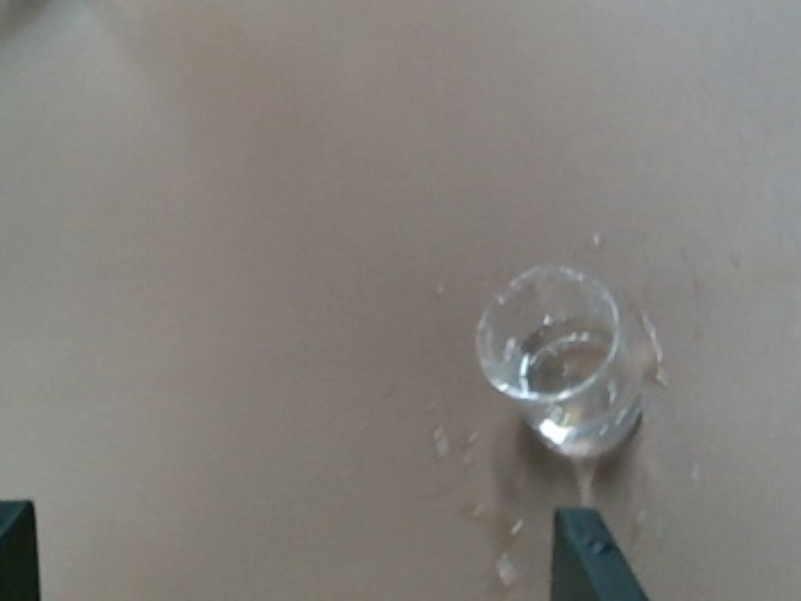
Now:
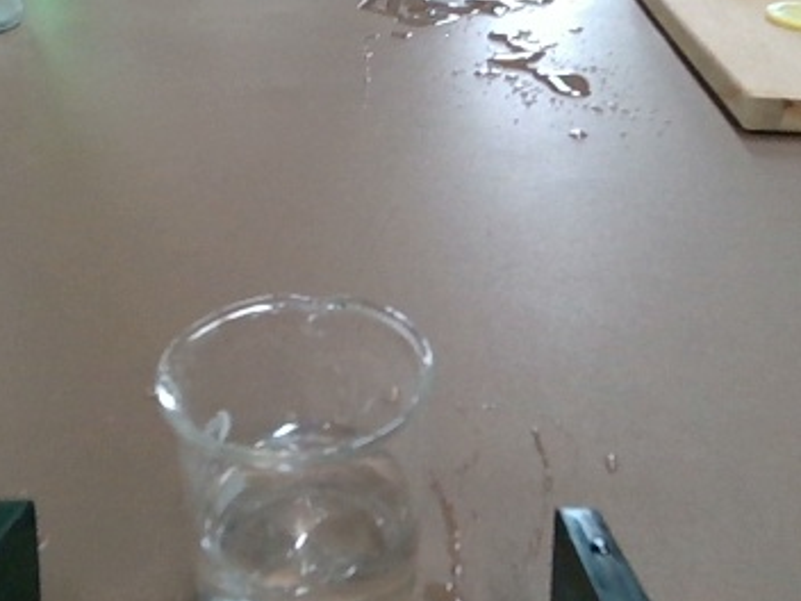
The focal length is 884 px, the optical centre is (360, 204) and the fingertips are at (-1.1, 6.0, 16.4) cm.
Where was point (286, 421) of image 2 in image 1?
[545, 318]
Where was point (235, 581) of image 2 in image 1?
[546, 416]
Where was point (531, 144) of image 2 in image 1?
out of view
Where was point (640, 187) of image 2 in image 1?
out of view
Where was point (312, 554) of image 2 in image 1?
[576, 376]
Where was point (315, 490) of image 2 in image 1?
[569, 344]
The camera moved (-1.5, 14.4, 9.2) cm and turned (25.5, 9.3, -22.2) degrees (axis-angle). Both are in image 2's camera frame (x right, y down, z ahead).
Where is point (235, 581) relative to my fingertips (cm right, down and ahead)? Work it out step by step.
In image 1: (546, 416)
Lens distortion: small
With the camera's turn undone = (546, 416) rotated by (-25.5, -9.3, 22.2) degrees = (224, 947)
Shift in y = 947 - 581 = 366 px
Pixels from centre = 947 - 204 = 743 px
Depth = (focal length * move down - pixels from centre * move ahead) / shift = (884 * 14.4 - 743 * 9.2) / 366 = (12729.6 - 6835.6) / 366 = 5894 / 366 = 16.1 cm
Right of the camera = (x - centre x) * depth / focal length = (235 - 360) * 16.1 / 884 = -2.3 cm
Down from the camera = (y - centre y) * depth / focal length = (581 - 204) * 16.1 / 884 = 6.9 cm
From the fingertips = (right, down, depth) - fingertips = (-2.3, 6.9, 16.1) - (-1.1, 6.0, 16.4) = (-1.2, 0.9, -0.3) cm
If I closed now, would that point be between the fingertips? yes
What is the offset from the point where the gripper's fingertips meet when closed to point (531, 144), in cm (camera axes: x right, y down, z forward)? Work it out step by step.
In image 1: out of view, so can't triangulate
Depth by eye ≈ 39.8 cm
Right of the camera = (x - centre x) * depth / focal length = (531 - 360) * 39.8 / 884 = 7.7 cm
Down from the camera = (y - centre y) * depth / focal length = (144 - 204) * 39.8 / 884 = -2.7 cm
From the fingertips = (right, down, depth) - fingertips = (7.7, -2.7, 39.8) - (-1.1, 6.0, 16.4) = (8.8, -8.7, 23.4) cm
If I closed now, would that point be between the fingertips? no
